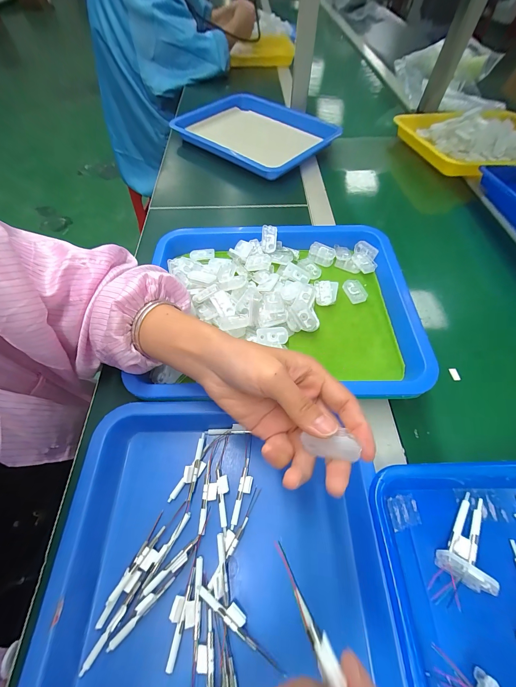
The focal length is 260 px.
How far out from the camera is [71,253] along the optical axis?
0.832 ft

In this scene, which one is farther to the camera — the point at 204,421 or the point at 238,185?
the point at 238,185

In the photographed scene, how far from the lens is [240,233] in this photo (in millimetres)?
389

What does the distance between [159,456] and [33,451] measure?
11.3 cm

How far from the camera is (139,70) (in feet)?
2.687

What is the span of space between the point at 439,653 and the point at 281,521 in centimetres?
13.4

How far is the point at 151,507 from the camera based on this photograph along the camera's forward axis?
0.842ft

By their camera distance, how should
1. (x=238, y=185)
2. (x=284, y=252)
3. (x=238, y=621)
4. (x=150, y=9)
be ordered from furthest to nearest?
1. (x=150, y=9)
2. (x=238, y=185)
3. (x=284, y=252)
4. (x=238, y=621)

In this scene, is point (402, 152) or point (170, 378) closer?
point (170, 378)

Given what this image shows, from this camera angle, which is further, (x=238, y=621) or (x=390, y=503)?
(x=390, y=503)

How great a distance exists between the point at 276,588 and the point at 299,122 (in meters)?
0.852

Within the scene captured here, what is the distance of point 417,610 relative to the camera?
0.202m

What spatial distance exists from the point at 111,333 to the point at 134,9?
1.062m

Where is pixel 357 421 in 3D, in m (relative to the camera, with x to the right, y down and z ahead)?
(0.069, 0.054, 0.181)

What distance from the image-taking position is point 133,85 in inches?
33.86

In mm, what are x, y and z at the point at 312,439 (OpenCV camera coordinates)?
(36, 64, 175)

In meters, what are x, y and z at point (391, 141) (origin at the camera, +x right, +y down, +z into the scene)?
(0.324, -0.493, 0.639)

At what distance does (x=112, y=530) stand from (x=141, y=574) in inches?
1.91

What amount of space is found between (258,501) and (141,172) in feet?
4.396

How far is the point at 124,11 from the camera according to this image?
0.739 meters

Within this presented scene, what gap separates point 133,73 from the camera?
2.723 feet

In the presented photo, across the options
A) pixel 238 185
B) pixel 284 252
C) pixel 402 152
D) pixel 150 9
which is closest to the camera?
pixel 284 252

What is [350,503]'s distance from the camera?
233 millimetres
